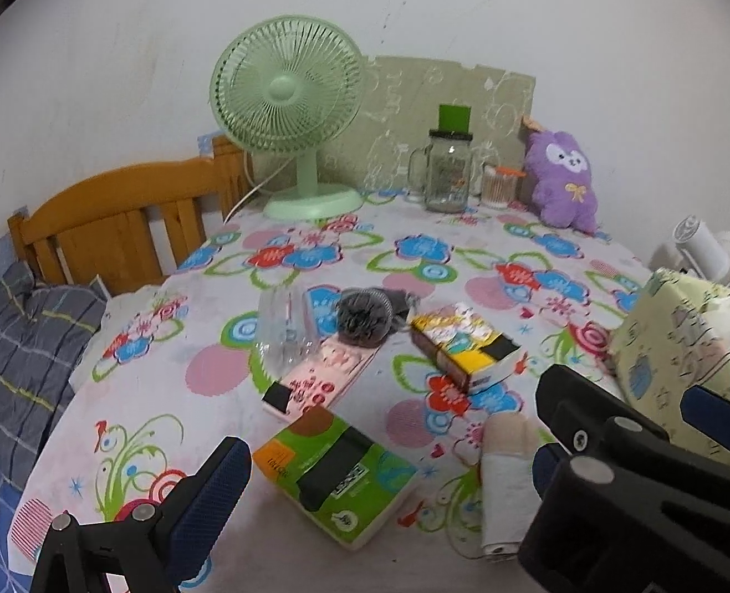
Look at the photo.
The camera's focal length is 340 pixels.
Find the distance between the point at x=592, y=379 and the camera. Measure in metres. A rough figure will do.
Depth: 0.23 m.
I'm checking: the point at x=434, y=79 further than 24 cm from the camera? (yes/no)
Yes
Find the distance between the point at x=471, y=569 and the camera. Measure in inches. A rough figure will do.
Estimated at 5 in.
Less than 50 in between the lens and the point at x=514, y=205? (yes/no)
Yes
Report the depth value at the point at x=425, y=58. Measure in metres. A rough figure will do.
I'd estimate 0.54 m.
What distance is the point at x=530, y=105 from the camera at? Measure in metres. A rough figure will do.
About 0.56 m from the camera.
